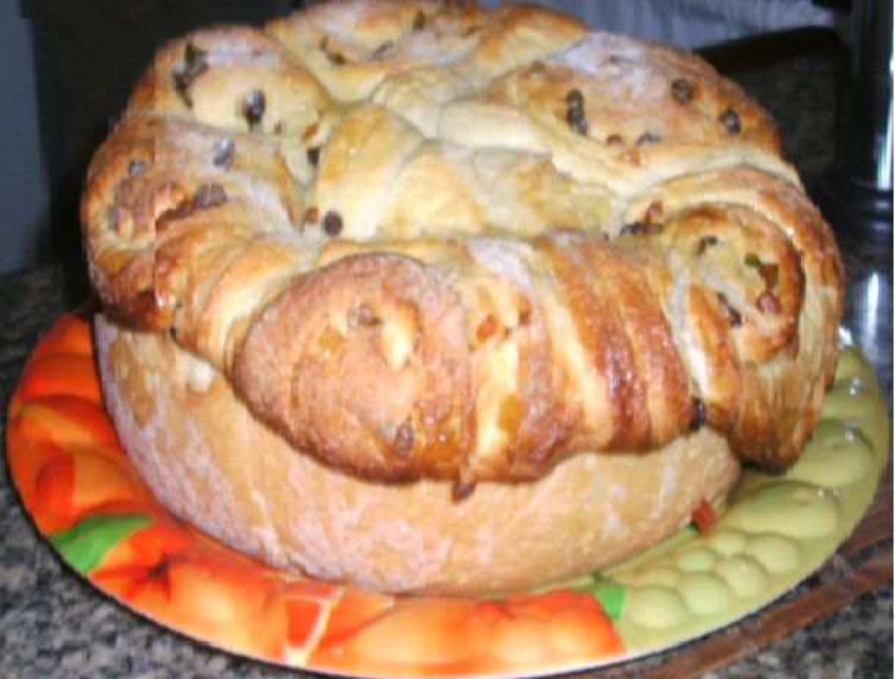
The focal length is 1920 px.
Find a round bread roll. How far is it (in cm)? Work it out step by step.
Pixel: (377, 514)
Edge pixels: (122, 439), (685, 522)
Size in pixels = √((685 - 122)² + (522 - 439)²) = 569 px
Physical size ≈ 19.0 cm
Distance from the camera = focal length · physical size / size in pixels = 1920 · 19.0 / 569 = 64.1 cm
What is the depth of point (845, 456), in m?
0.704
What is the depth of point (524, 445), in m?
0.608
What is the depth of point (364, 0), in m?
0.806
